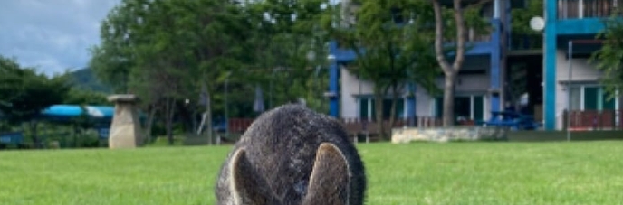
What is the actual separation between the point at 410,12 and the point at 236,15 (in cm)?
857

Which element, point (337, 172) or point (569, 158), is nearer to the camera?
point (337, 172)

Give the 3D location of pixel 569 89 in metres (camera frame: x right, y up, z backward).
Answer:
(9.68, 0.48, -33.11)

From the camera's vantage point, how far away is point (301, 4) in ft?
121

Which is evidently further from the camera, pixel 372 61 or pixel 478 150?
pixel 372 61

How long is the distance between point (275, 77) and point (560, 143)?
719 inches

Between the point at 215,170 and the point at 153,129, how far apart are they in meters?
40.1

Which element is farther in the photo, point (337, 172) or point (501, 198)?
point (501, 198)

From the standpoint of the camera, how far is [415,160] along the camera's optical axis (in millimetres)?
13460

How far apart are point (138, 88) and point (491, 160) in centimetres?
3441

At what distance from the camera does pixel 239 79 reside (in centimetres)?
3675

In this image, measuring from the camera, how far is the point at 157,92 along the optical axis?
44.7 m

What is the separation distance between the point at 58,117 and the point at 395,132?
70.4ft

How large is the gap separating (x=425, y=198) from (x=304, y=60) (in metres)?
30.7

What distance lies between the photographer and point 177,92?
43.7 meters

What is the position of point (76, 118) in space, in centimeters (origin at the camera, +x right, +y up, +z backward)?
(-1173, -81, -4404)

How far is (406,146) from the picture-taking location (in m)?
20.6

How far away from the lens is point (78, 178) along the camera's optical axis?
437 inches

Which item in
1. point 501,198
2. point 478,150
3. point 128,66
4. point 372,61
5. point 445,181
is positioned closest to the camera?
point 501,198

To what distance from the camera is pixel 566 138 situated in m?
28.3

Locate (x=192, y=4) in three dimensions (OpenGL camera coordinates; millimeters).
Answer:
(-5172, 4248, -38316)

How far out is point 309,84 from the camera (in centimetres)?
4216

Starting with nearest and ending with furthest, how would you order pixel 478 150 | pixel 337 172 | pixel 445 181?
pixel 337 172
pixel 445 181
pixel 478 150
